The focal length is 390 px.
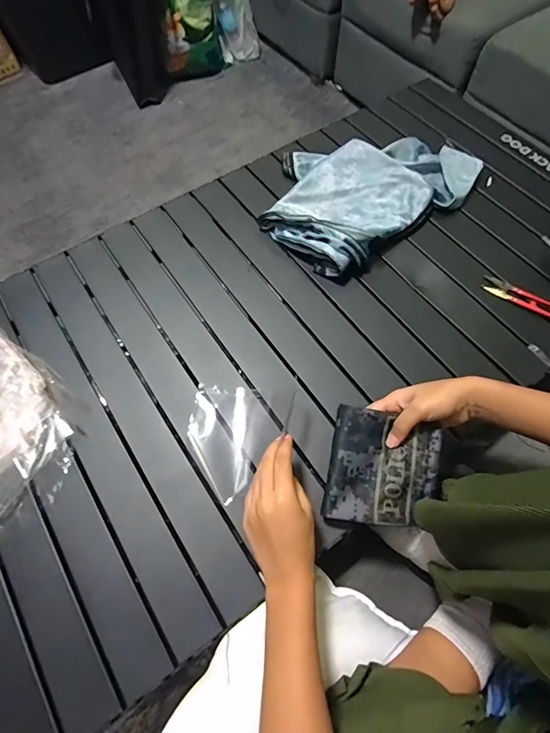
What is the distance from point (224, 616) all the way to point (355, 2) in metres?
1.641

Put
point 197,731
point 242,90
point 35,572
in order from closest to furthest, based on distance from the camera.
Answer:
point 197,731 < point 35,572 < point 242,90

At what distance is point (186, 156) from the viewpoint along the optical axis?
1387mm

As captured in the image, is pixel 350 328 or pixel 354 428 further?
pixel 350 328

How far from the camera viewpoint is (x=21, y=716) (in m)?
0.382

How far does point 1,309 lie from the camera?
583mm

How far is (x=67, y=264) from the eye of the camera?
0.624 m

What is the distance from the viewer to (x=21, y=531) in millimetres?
450

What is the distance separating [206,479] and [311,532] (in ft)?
0.518

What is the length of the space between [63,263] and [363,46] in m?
1.271

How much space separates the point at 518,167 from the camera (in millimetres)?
705

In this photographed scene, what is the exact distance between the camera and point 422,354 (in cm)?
54.6

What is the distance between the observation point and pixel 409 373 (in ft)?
1.751

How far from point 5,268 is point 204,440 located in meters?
1.103

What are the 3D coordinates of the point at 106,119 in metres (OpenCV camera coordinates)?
(-0.643, -0.940, 1.483)

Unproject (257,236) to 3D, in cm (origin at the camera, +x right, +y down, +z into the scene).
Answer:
(-2.9, -21.4, 64.1)

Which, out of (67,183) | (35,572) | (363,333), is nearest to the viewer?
(35,572)

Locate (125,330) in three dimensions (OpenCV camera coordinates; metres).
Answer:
(-0.220, -0.053, 0.572)

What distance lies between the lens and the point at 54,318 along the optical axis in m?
0.582

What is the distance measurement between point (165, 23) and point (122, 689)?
1.842 meters

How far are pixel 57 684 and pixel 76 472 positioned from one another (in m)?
0.212

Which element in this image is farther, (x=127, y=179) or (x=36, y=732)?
(x=127, y=179)

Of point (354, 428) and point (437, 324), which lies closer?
point (354, 428)
